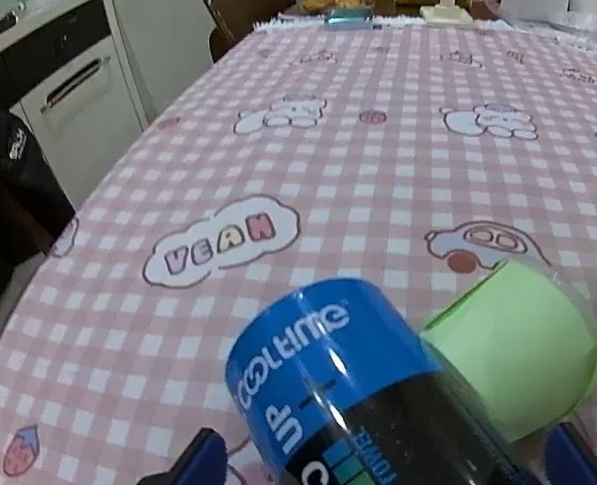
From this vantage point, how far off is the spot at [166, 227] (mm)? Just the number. 273
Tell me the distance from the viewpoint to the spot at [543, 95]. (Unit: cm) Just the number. 35.1
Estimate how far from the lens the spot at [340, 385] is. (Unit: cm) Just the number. 10.2
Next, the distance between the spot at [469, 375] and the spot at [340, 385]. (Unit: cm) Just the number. 4.3
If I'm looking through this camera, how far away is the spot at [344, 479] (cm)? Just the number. 8.8
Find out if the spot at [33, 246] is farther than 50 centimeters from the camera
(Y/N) Y
